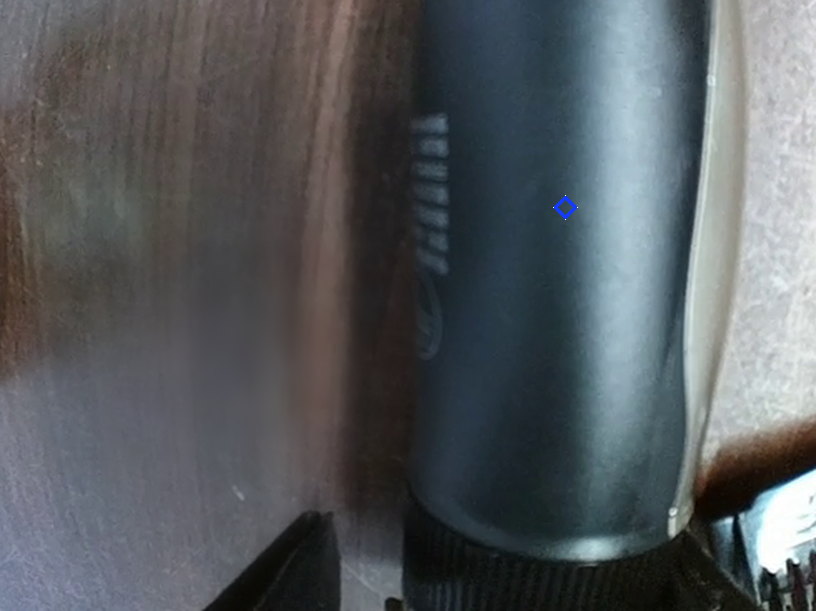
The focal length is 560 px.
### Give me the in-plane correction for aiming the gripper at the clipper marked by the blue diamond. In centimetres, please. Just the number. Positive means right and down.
[0.8, -6.7]

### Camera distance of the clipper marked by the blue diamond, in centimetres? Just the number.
5.9

